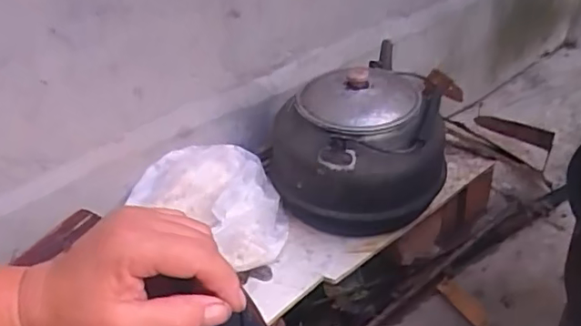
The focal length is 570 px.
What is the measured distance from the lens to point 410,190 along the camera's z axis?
78.1cm

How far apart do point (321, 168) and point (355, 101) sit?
113mm

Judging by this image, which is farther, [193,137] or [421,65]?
[421,65]

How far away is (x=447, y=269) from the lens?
3.223 ft

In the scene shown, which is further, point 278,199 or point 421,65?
point 421,65

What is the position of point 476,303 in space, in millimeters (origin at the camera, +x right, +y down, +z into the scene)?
(302, 228, 916)

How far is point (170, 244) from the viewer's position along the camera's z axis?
0.31m

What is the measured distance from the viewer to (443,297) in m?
0.94

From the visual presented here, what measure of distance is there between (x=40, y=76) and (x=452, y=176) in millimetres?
659

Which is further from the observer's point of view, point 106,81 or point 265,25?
point 265,25

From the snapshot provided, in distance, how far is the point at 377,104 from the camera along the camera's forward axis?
0.80m

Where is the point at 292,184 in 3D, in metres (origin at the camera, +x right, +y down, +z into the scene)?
(0.004, 0.033, 0.870)

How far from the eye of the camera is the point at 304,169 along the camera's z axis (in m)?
0.83

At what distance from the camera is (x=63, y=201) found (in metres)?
0.80

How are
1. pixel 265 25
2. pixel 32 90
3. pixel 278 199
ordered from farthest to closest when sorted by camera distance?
pixel 265 25
pixel 278 199
pixel 32 90

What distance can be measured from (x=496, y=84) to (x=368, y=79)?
2.422 feet

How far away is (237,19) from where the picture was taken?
944 mm

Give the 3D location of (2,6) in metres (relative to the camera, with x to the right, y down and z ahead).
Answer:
(-0.341, -0.185, 0.668)

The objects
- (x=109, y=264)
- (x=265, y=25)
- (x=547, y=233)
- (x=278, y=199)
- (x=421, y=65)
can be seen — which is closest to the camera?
(x=109, y=264)

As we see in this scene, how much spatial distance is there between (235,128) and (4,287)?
0.64 meters

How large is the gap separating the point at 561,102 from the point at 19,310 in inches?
55.08

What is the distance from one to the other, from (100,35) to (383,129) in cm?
40.8

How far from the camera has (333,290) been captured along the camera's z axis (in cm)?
97.4
